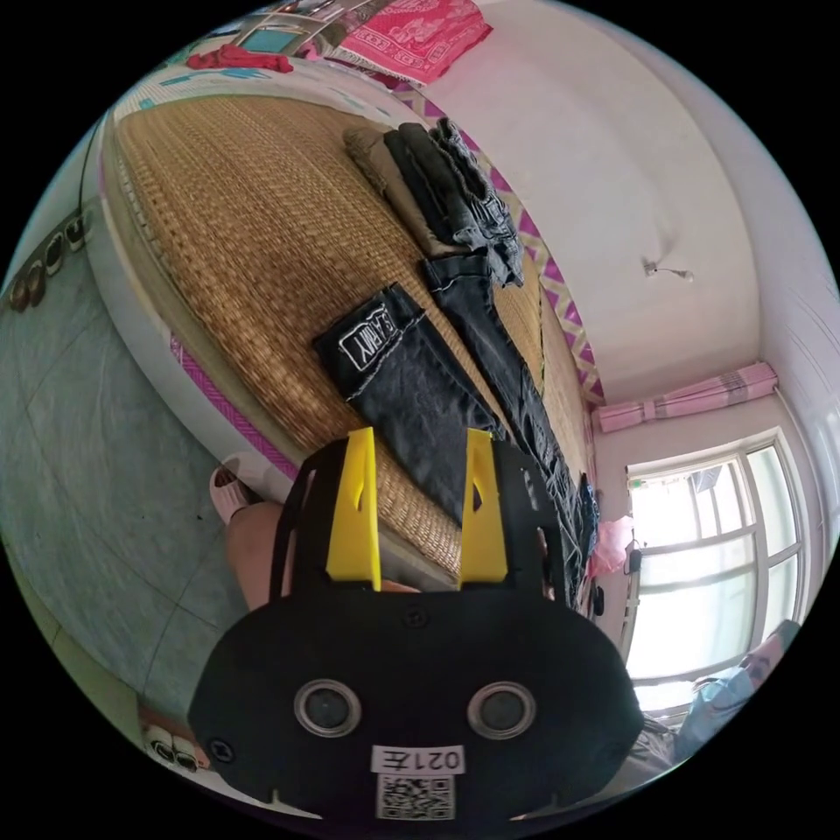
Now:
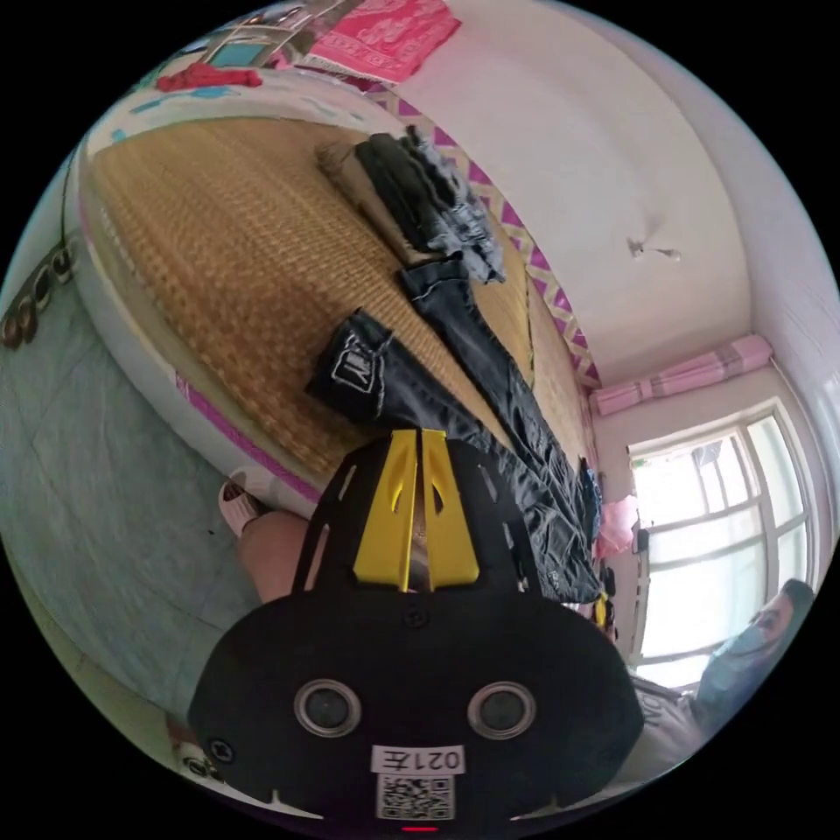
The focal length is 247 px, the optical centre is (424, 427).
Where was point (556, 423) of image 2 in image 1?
[561, 435]
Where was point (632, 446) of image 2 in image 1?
[631, 466]
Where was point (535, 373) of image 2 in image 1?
[545, 382]
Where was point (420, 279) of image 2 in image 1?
[441, 271]
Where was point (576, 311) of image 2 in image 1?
[586, 325]
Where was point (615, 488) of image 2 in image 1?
[612, 507]
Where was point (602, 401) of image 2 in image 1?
[604, 418]
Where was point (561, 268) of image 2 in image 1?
[573, 281]
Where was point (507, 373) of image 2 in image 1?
[520, 378]
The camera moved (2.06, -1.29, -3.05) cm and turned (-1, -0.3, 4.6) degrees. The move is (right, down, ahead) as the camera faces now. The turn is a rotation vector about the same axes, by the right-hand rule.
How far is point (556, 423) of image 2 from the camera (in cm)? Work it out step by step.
Same point in image 1: (561, 435)
Lens distortion: too large to triangulate
Depth ≈ 117.5 cm
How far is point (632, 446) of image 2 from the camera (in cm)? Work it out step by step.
Same point in image 1: (631, 466)
Lens distortion: too large to triangulate
Depth ≈ 232.9 cm
